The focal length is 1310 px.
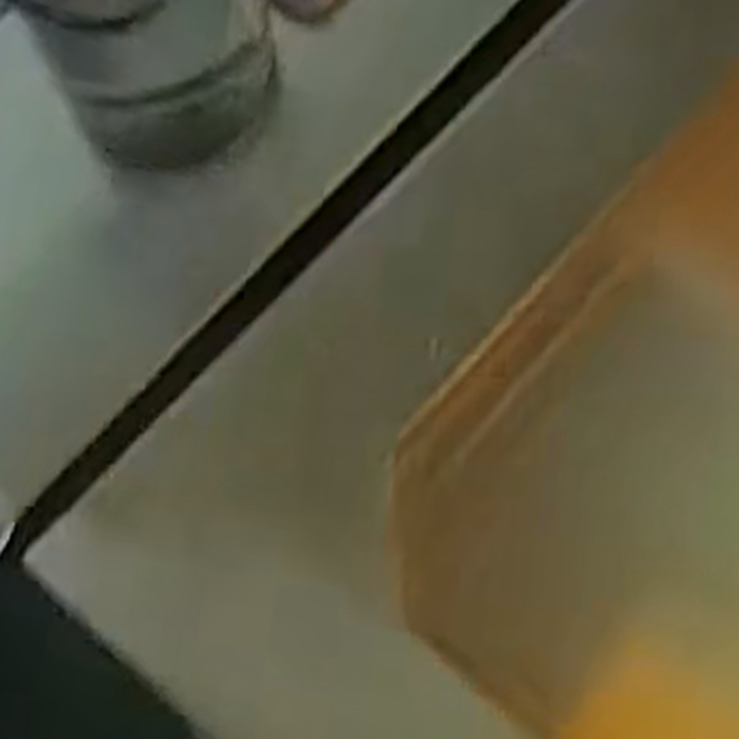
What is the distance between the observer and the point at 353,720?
492 millimetres

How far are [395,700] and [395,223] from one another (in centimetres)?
18.0

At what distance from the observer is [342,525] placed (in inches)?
19.65

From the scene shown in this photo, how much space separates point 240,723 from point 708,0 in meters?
0.358

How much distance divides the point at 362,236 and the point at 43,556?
0.168 meters

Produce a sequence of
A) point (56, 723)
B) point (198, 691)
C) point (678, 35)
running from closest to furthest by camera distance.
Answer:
point (198, 691) < point (678, 35) < point (56, 723)

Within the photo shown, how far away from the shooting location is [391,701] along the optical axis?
49.5 cm

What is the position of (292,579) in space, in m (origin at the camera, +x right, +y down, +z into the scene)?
(-0.028, 0.078, 0.494)

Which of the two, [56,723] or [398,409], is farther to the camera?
[56,723]

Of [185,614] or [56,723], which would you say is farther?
[56,723]

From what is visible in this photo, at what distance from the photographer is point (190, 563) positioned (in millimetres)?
485

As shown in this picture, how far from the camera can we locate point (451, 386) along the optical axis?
0.510 m

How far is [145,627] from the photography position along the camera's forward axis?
0.477 m

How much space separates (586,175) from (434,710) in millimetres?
215

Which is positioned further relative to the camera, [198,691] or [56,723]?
[56,723]

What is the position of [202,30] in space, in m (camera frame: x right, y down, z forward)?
(-0.060, -0.122, 0.469)

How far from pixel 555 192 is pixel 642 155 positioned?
49 mm

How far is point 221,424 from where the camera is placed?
0.496 metres

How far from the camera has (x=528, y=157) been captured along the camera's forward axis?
1.699ft

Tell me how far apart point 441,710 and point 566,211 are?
0.198 m

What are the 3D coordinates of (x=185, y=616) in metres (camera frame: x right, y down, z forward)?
(-0.066, 0.088, 0.483)

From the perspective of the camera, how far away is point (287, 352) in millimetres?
504

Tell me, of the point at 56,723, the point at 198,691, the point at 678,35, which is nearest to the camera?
the point at 198,691
